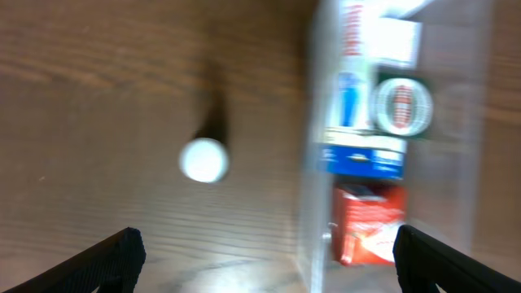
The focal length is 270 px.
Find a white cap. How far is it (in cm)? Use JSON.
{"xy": [203, 158], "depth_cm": 18.2}
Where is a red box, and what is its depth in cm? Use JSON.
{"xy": [368, 207], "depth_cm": 27.4}
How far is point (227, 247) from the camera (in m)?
0.300
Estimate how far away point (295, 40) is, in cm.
30.0
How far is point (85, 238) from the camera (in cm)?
28.0
